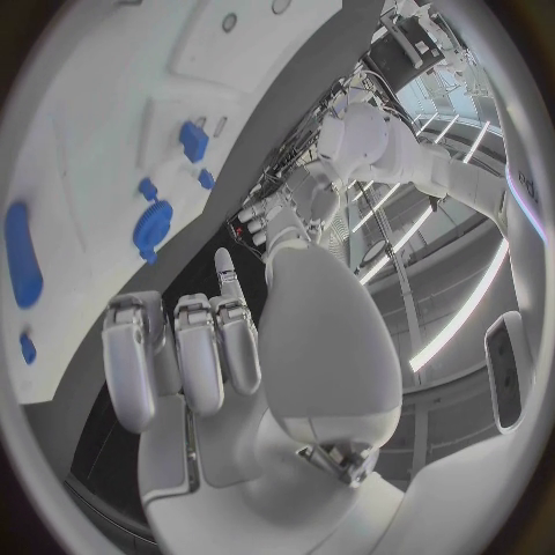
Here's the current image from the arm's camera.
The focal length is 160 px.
Q1. How far is the spot at (297, 109) to the spot at (328, 155)? Use millimetres. Just the number.
A1. 272

Q2. Depth to the spot at (328, 155), please. Use millimetres. Just the number.
A2. 181

Q3. Which sits closer to the camera, the spot at (280, 168) or the spot at (235, 177), in this frame?
A3. spot at (235, 177)

Q4. Estimate the camera's range to the spot at (392, 291). Use millimetres. Just the number.
A4. 2740

Q5. how far away is the spot at (174, 178) from the camera in this shot
Use millimetres. Just the number.
A5. 150

Q6. What's the distance to the spot at (297, 109) from the camera position? Use millimetres. Just the number.
A6. 325

Q7. What distance is the spot at (189, 229) from the camera at? Use millimetres. Just the number.
A7. 327

